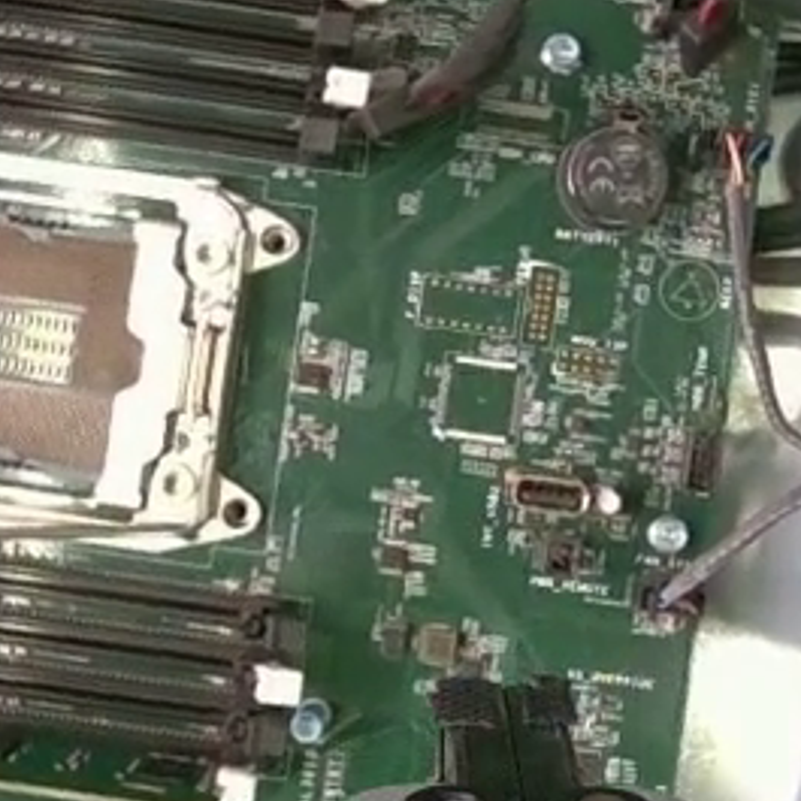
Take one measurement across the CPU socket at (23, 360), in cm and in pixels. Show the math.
Physical size ≈ 7.4 cm
Endpoints: (2, 523), (50, 160)
Apparent size = √((50 − 2)² + (523 − 160)²) = 366 px
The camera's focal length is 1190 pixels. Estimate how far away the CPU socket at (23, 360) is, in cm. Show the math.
Distance = focal length × physical size ÷ apparent size = 1190 × 7.4 ÷ 366 = 24.1 cm
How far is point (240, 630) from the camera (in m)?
0.24
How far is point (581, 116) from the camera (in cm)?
24.7
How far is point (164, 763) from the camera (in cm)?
23.1
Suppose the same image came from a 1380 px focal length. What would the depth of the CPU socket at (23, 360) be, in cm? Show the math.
Distance = focal length × physical size ÷ apparent size = 1380 × 7.4 ÷ 366 = 27.9 cm
